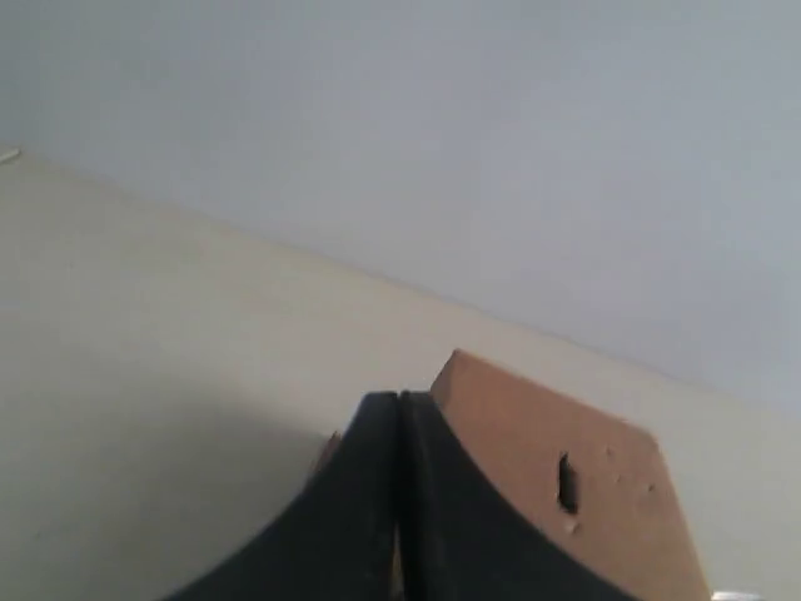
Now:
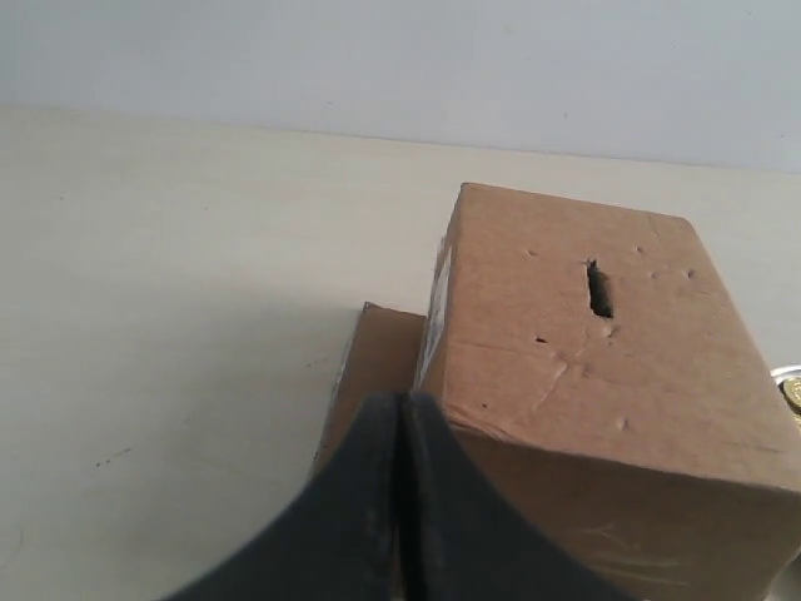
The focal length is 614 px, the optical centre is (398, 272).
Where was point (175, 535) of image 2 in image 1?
out of view
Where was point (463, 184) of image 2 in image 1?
[455, 351]
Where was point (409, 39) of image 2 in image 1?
[430, 204]
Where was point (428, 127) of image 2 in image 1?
[428, 282]
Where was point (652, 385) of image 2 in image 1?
hidden
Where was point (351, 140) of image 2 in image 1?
[354, 276]
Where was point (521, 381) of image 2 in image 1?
hidden
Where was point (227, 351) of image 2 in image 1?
[194, 454]
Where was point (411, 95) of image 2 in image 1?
[419, 251]
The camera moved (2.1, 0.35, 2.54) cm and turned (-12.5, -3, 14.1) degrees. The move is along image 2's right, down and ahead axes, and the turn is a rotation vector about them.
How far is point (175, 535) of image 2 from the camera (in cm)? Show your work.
Same point in image 1: out of view, so can't triangulate
Estimated depth ≈ 28.1 cm
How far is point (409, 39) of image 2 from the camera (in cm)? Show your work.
Same point in image 1: (430, 204)
Lens distortion: small
Without the rotation = (430, 204) rotated by (12.5, 3, -14.1) degrees = (429, 53)
Disparity in x = 429 - 409 = 20 px
Pixels from centre = 429 - 398 = 31 px
Depth = (focal length · move right - pixels from centre · move ahead) / disparity = (614 · 2.1 - 31 · 2.54) / 20 = (1289.4 - 78.74) / 20 = 1210.66 / 20 = 60.5 cm
